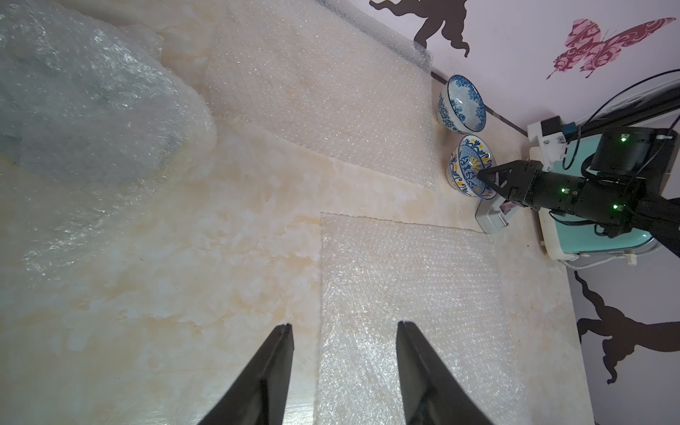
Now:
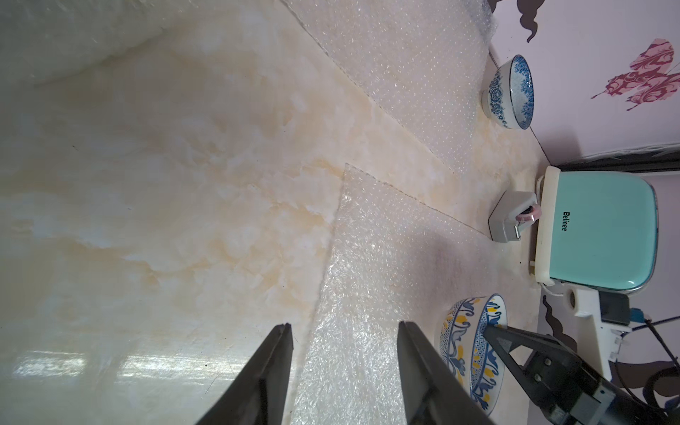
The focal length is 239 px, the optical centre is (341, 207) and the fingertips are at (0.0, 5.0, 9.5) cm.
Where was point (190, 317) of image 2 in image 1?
[226, 353]
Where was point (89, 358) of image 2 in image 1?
[167, 392]
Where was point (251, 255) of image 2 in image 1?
[261, 300]
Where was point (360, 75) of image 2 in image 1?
[317, 145]
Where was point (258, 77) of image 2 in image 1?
[242, 176]
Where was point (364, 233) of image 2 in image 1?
[346, 261]
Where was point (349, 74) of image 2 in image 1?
[308, 148]
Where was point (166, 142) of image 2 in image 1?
[191, 239]
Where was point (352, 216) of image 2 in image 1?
[333, 251]
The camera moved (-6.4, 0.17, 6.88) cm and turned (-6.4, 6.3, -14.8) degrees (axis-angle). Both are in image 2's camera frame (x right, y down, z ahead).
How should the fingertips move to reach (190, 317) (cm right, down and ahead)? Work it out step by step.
In image 1: (226, 353)
Lens distortion: small, but non-square pixels can throw off triangulation
Depth by eye ≈ 16.6 cm
Right of the camera ≈ -10.6 cm
Down from the camera ≈ 7.2 cm
From the fingertips = (right, down, depth) - fingertips = (-10.6, 7.2, 16.6) - (0.0, 5.0, 9.5) = (-10.6, 2.2, 7.1) cm
Between the fingers? no
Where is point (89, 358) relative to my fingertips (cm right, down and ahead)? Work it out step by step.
In image 1: (167, 392)
Lens distortion: small, but non-square pixels can throw off triangulation
Depth by eye ≈ 13.7 cm
Right of the camera ≈ -14.6 cm
Down from the camera ≈ 8.2 cm
From the fingertips = (right, down, depth) - fingertips = (-14.6, 8.2, 13.7) - (0.0, 5.0, 9.5) = (-14.6, 3.2, 4.2) cm
Between the fingers? no
